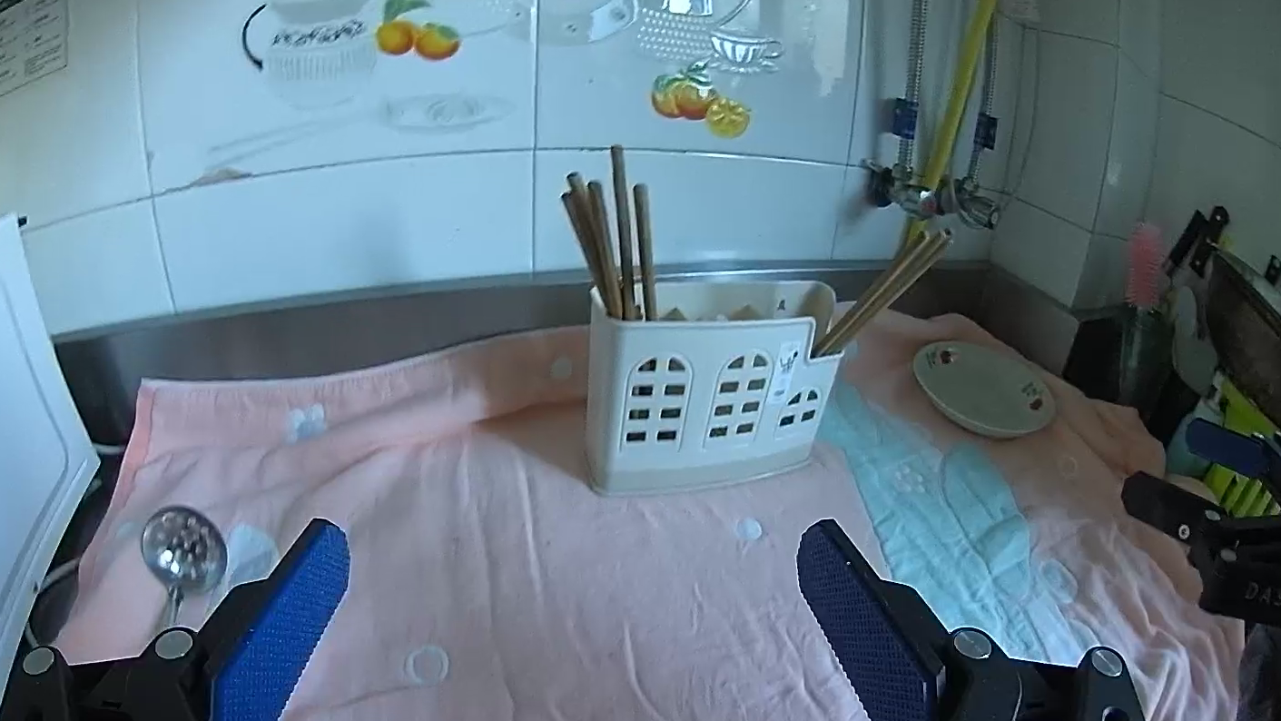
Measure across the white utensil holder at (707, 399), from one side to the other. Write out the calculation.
Actual span ≈ 15.3 cm
Edges: (714, 281), (714, 484)
Span in pixels = 484 - 281 = 203 px
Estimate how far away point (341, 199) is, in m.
0.406
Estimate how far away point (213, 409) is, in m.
0.411
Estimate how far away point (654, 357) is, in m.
0.352
